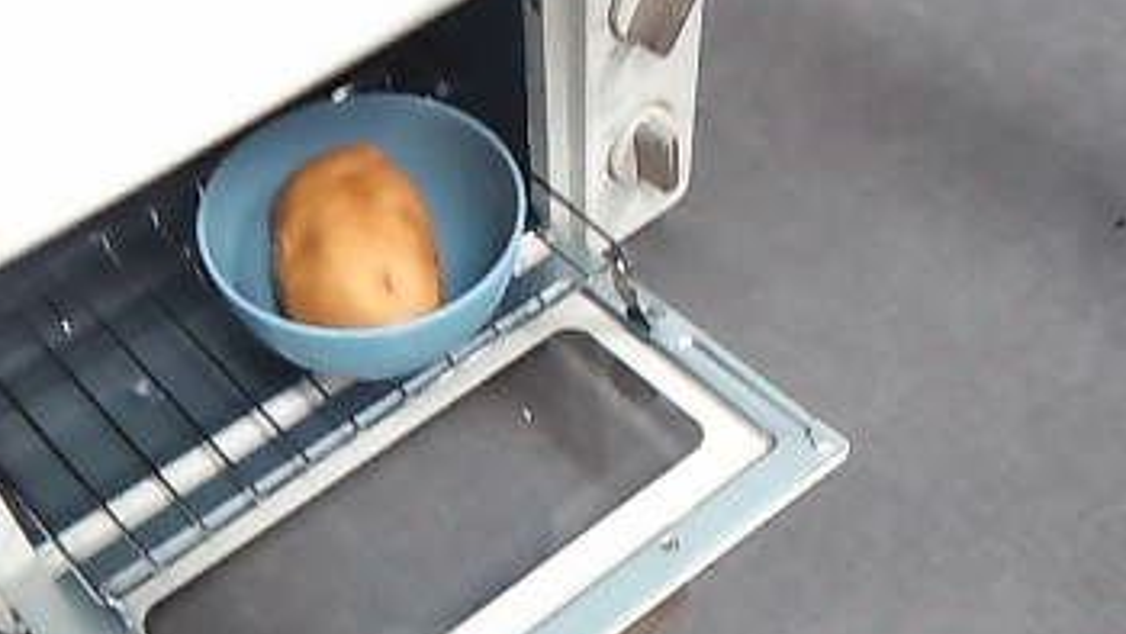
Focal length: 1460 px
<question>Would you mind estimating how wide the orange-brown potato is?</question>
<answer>2.5 in</answer>
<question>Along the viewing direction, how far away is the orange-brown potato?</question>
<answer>21.8 in</answer>
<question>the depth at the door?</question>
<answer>23.3 in</answer>
